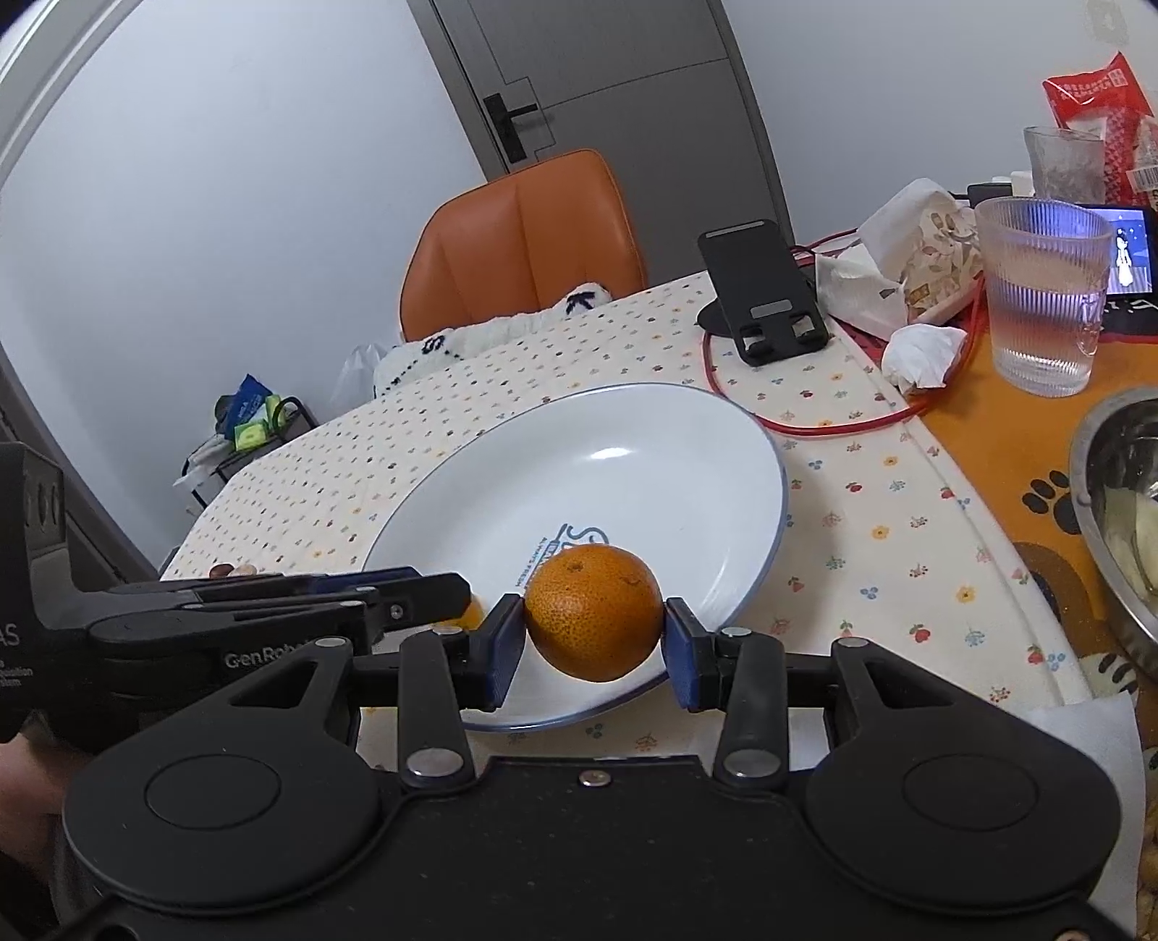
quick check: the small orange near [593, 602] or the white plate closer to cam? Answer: small orange
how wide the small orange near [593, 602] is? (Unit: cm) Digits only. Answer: 3.5
